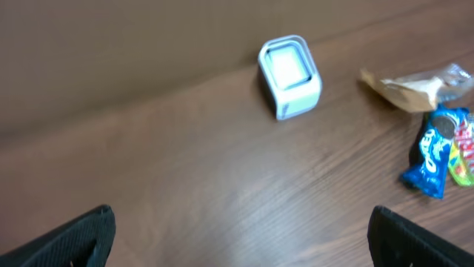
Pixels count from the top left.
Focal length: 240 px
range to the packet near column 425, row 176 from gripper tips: 41.1 centimeters.
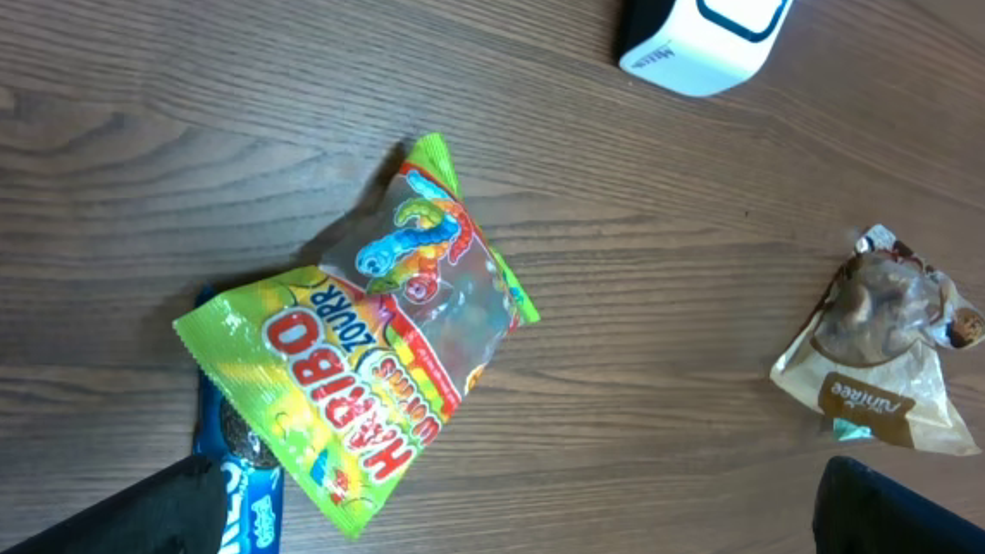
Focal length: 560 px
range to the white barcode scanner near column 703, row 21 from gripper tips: 33.7 centimeters.
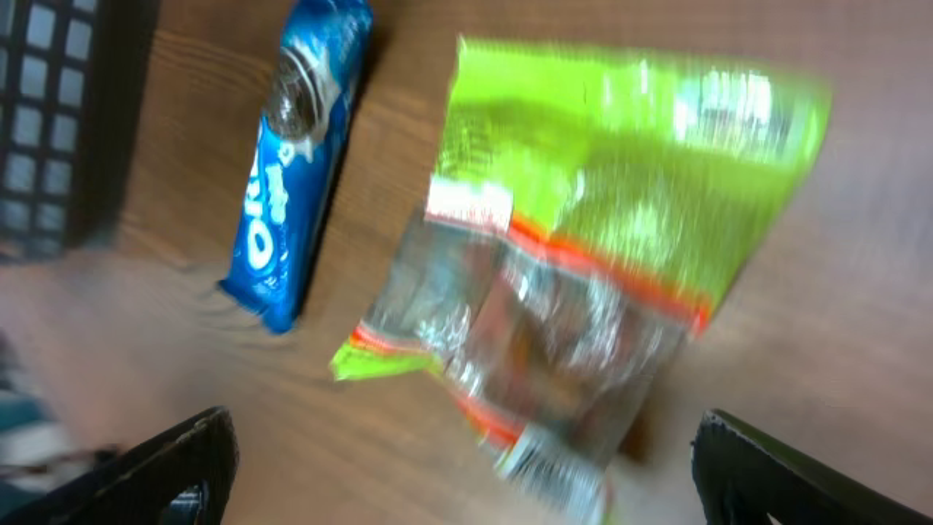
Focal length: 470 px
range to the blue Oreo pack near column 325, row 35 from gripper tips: 21.8 centimeters.
